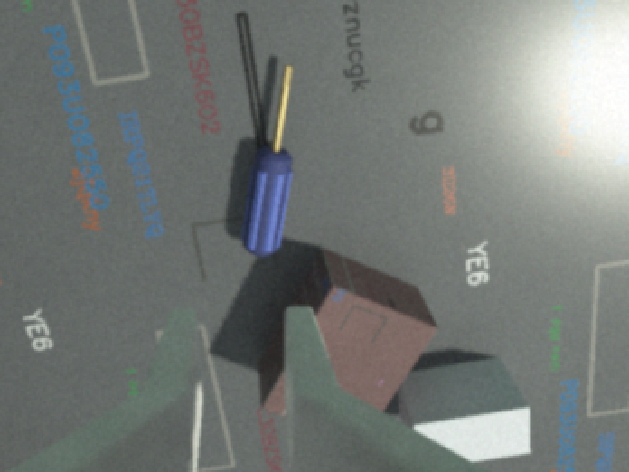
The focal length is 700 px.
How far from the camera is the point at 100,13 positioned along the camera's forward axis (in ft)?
1.125

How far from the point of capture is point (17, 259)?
15.48 inches

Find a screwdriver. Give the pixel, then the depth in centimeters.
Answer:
[270, 187], 37.0 centimeters

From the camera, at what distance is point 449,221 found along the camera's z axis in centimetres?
41.3

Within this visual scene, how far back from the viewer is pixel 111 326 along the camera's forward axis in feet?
1.372

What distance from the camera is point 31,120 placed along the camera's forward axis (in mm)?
361

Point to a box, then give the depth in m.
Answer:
(355, 330), 0.382 m

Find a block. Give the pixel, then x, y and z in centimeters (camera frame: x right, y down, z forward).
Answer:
(467, 409), at (8.8, 10.1, 41.7)

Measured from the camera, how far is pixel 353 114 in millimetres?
380

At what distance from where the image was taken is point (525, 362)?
0.461 meters

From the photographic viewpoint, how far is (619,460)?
0.505 m
